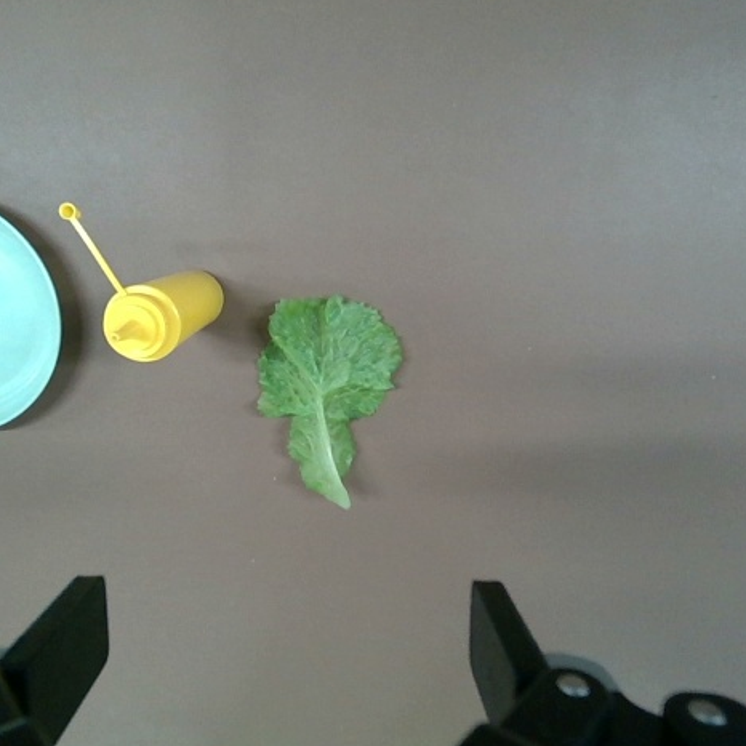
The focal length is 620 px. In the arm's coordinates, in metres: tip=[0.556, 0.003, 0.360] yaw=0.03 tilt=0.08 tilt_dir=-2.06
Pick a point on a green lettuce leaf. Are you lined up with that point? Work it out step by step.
Green lettuce leaf: at (333, 357)
Going straight down, the gripper lands at: (334, 364)
Offset right in the image ≈ -0.001 m
Offset up in the image ≈ 0.005 m
Image right, in the arm's axes = (cos(yaw), sin(yaw)) = (cos(0.03), sin(0.03)) = (1.000, 0.030)
Image up, in the arm's axes = (-sin(yaw), cos(yaw)) = (-0.030, 1.000)
Move = offset right × image right + offset up × image up = -0.001 × (1.000, 0.030) + 0.005 × (-0.030, 1.000) = (-0.001, 0.005) m
New position = tip + move = (0.556, 0.003) + (-0.001, 0.005) = (0.555, 0.008) m
Length of the move = √((-0.001)² + 0.005²) = 0.005 m
Lined up (within 0.02 m)? 0.005 < 0.02, so yes
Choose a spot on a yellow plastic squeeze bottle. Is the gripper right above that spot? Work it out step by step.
Yellow plastic squeeze bottle: at (151, 317)
Going straight down, the gripper lands at: (334, 364)
Offset right in the image ≈ -0.102 m
Offset up in the image ≈ 0.053 m
Image right, in the arm's axes = (cos(yaw), sin(yaw)) = (cos(0.03), sin(0.03)) = (1.000, 0.030)
Image up, in the arm's axes = (-sin(yaw), cos(yaw)) = (-0.030, 1.000)
Move = offset right × image right + offset up × image up = -0.102 × (1.000, 0.030) + 0.053 × (-0.030, 1.000) = (-0.104, 0.050) m
New position = tip + move = (0.556, 0.003) + (-0.104, 0.050) = (0.452, 0.053) m
Length of the move = √((-0.104)² + 0.050²) = 0.115 m
Lined up (within 0.02 m)? 0.115 ≥ 0.02, so no
